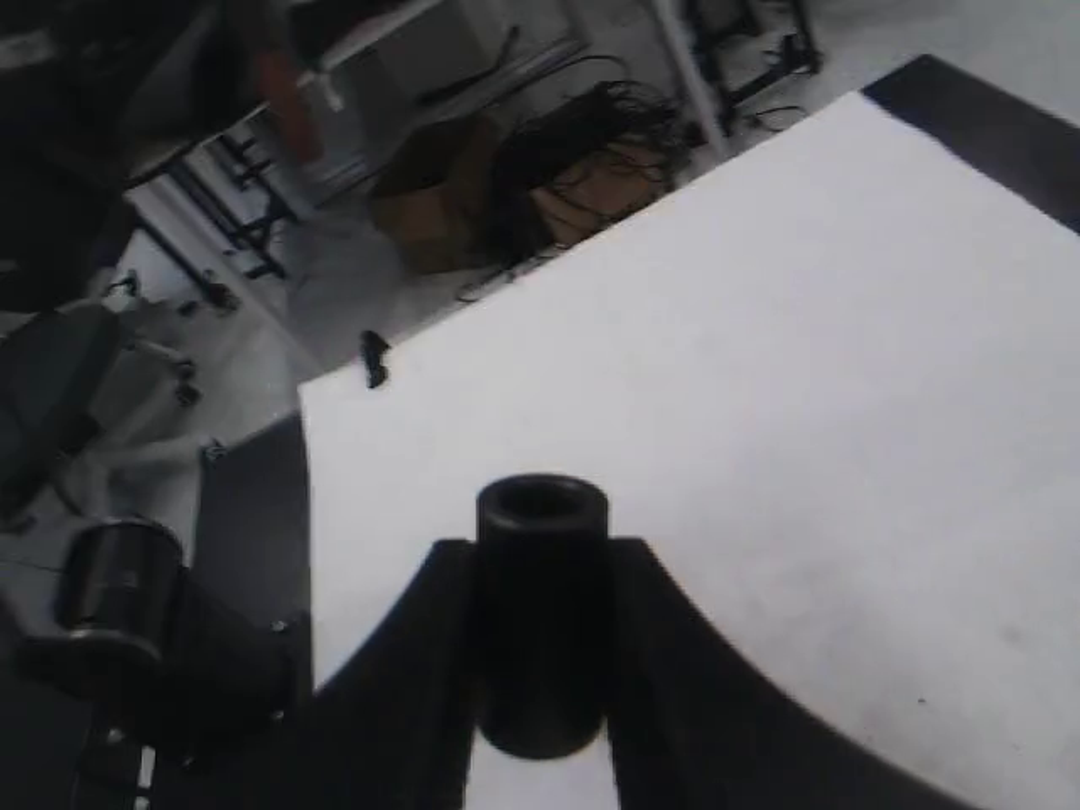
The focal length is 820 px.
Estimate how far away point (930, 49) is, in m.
1.964
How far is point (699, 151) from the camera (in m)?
2.090
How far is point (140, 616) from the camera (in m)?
0.489
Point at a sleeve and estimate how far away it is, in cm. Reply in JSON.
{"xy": [540, 628], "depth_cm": 10.5}
